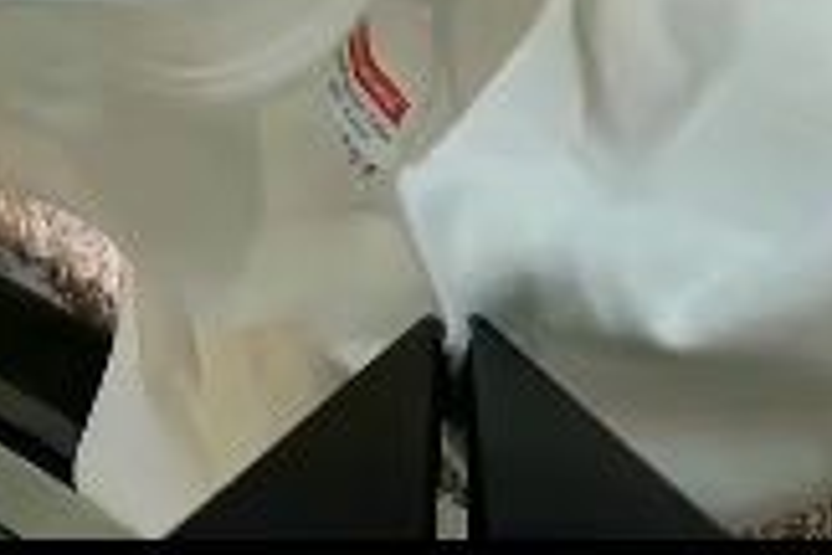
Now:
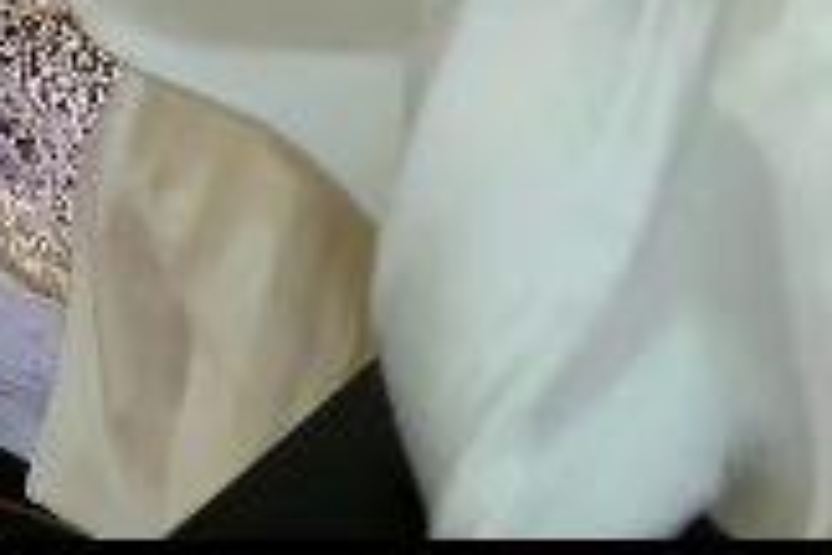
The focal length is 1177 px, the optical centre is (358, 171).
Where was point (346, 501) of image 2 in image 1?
on the gripper
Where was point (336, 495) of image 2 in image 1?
on the gripper
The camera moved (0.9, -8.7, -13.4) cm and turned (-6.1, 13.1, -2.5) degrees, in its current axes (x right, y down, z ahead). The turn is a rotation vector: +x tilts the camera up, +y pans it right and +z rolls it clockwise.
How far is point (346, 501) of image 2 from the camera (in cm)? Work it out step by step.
In image 1: it moves with the camera, so can't triangulate
Depth by eye ≈ 10.9 cm
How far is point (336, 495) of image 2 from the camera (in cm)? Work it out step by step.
In image 1: it moves with the camera, so can't triangulate
Depth by eye ≈ 11.0 cm
